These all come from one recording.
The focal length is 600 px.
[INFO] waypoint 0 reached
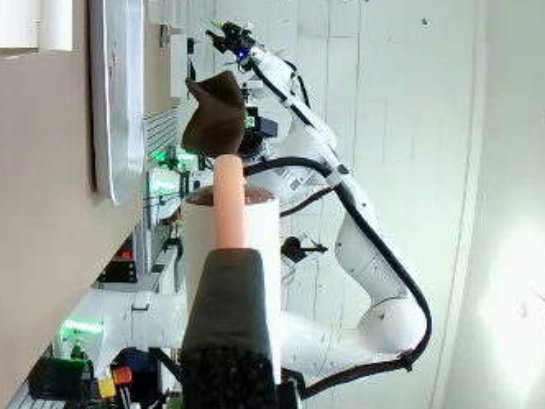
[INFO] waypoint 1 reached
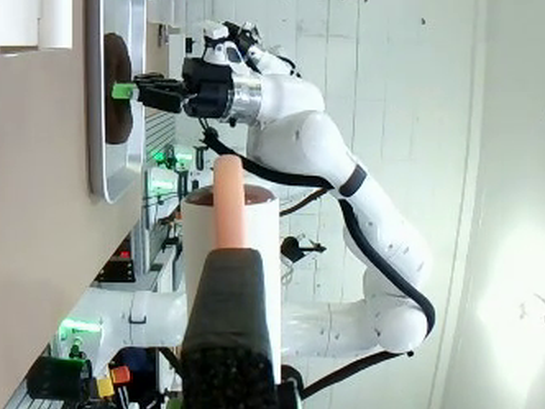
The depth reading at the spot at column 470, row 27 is three hundred eighty-eight centimetres.
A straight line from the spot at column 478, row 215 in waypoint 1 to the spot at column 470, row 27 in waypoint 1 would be one hundred twenty-nine centimetres long.
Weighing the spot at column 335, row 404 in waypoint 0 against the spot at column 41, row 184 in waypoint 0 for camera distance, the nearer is the spot at column 41, row 184 in waypoint 0.
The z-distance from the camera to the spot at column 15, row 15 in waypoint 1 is forty centimetres.
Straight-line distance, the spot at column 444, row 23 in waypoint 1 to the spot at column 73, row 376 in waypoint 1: three hundred sixty-four centimetres.
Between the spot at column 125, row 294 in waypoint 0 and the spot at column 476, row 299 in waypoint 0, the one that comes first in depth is the spot at column 125, row 294 in waypoint 0.
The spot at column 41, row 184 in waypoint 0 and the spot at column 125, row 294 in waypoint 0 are fifty-five centimetres apart.
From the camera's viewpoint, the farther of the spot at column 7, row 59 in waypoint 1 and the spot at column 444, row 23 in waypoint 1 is the spot at column 444, row 23 in waypoint 1.
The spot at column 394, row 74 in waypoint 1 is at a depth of three hundred ninety-eight centimetres.
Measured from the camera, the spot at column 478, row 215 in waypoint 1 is three hundred ninety-three centimetres away.
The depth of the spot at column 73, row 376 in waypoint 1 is ninety-eight centimetres.
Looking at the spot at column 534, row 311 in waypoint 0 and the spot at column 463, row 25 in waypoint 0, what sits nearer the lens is the spot at column 534, row 311 in waypoint 0.
